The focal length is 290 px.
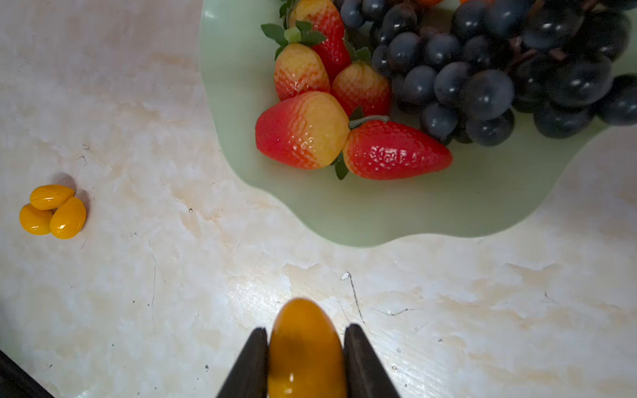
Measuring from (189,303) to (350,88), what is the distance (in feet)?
0.708

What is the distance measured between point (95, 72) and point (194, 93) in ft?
0.413

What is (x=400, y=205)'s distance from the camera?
0.157 metres

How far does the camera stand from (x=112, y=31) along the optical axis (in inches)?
10.84

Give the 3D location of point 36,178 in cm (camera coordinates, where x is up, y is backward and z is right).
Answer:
(2.1, -31.0, -31.1)

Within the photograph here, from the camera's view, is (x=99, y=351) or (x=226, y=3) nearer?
(x=226, y=3)

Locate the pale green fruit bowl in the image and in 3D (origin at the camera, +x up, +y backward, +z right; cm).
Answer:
[396,216], at (-0.8, -15.5, 4.0)

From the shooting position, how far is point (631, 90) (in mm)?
107

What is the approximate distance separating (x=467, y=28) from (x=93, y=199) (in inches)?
13.47

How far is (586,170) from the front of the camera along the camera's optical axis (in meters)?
0.180

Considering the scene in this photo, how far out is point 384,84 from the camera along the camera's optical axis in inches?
6.98

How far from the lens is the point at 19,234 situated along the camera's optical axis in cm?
31.9

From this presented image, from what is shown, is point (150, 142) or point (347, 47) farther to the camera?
point (150, 142)

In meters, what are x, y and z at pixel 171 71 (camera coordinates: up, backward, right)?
(0.111, -0.257, -0.136)

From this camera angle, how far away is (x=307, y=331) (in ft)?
0.280

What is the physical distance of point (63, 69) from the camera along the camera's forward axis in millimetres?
295

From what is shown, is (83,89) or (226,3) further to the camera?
(83,89)

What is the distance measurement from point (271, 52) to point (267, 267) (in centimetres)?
15.3
